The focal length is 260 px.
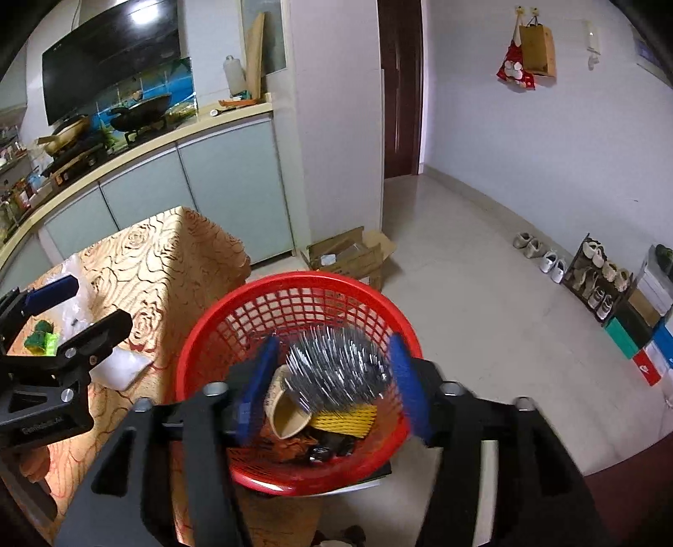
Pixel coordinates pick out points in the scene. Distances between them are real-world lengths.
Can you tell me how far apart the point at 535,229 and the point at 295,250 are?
153.4 centimetres

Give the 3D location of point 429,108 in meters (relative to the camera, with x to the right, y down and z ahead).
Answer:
(0.777, -1.371, 1.687)

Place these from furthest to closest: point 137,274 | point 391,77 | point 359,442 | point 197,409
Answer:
1. point 391,77
2. point 137,274
3. point 359,442
4. point 197,409

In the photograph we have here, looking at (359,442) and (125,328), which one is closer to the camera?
(125,328)

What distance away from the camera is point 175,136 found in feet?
2.33

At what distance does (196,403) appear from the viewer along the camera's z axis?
0.06m

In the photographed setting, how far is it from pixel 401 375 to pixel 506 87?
185.5 centimetres

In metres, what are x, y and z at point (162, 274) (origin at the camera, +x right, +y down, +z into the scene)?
(-0.214, -0.003, 0.271)

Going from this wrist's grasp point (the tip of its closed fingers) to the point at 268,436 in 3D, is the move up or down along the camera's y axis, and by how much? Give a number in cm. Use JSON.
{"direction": "down", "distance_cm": 13.6}

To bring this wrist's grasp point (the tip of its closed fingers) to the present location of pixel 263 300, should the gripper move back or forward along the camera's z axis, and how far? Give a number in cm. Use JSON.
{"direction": "forward", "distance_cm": 14.0}

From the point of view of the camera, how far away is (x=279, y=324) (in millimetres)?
288

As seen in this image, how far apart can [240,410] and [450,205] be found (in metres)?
1.91

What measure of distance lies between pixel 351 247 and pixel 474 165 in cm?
132.8

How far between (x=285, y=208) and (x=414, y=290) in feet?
2.27

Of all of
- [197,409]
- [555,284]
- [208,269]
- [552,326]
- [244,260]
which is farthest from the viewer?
[555,284]

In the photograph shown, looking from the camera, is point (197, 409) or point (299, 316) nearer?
point (197, 409)

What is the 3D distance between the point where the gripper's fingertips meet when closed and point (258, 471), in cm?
11.5

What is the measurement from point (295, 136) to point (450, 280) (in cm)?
92.9

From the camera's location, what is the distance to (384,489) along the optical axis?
0.57 meters

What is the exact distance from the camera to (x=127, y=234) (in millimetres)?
361

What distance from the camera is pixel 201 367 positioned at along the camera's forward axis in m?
0.21

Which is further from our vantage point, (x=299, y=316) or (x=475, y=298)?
(x=475, y=298)

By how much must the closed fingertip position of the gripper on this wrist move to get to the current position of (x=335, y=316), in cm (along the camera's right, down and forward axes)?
(0.1, 0.7, 15.5)

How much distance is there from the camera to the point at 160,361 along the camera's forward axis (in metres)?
0.19

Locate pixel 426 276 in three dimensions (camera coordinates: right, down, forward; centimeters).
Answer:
(44.3, -0.1, 119.2)

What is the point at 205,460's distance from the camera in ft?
0.14

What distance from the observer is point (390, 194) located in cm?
181.9
